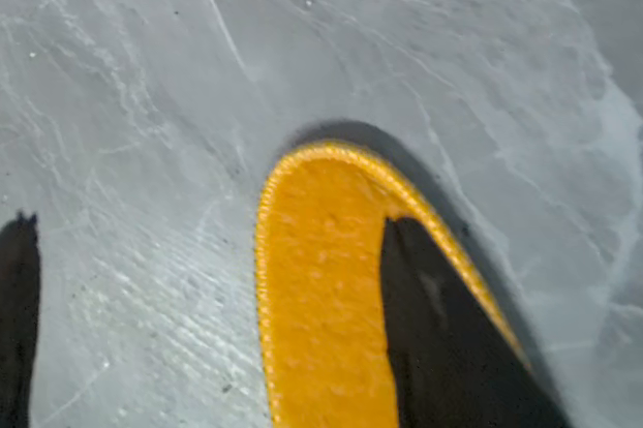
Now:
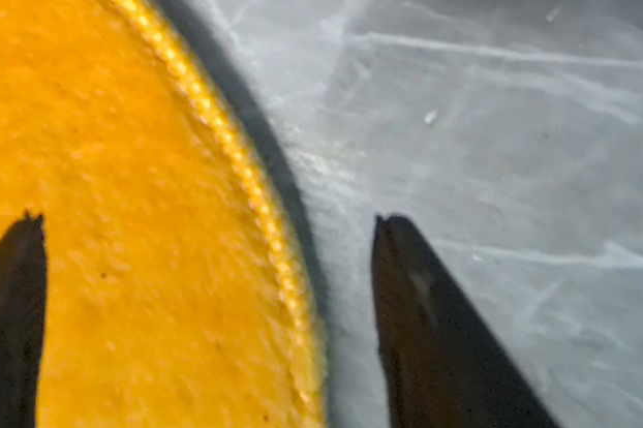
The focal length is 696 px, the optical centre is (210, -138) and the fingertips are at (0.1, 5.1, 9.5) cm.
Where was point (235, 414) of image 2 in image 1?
out of view
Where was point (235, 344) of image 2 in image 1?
out of view
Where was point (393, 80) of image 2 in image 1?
out of view
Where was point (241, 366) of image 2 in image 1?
out of view
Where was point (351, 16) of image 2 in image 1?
[613, 288]
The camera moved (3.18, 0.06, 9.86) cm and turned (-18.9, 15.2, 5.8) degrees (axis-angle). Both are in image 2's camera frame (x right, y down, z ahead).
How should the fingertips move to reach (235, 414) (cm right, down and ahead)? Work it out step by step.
Match in image 1: out of view, so can't triangulate
Depth by eye ≈ 14.5 cm
Right of the camera ≈ 0.5 cm
Down from the camera ≈ 10.7 cm
Offset = (right, down, depth) − fingertips = (0.5, 10.7, 14.5) − (0.1, 5.1, 9.5) = (0.4, 5.6, 5.0) cm
Is that point where the fingertips would close? no
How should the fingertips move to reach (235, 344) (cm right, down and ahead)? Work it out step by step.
Match in image 1: out of view, so can't triangulate
Depth by eye ≈ 14.3 cm
Right of the camera ≈ 0.5 cm
Down from the camera ≈ 9.3 cm
Offset = (right, down, depth) − fingertips = (0.5, 9.3, 14.3) − (0.1, 5.1, 9.5) = (0.4, 4.2, 4.8) cm
Is that point where the fingertips would close? no
